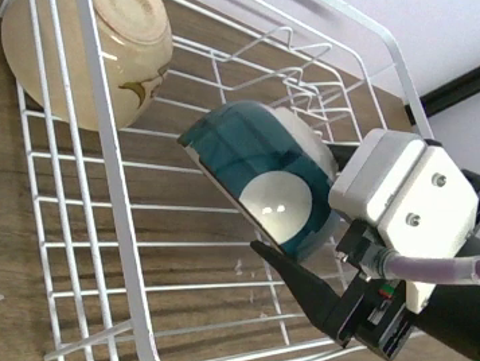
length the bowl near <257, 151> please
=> approx. 98 millimetres
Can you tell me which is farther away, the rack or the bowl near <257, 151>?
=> the rack
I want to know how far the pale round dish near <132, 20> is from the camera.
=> approx. 328 millimetres
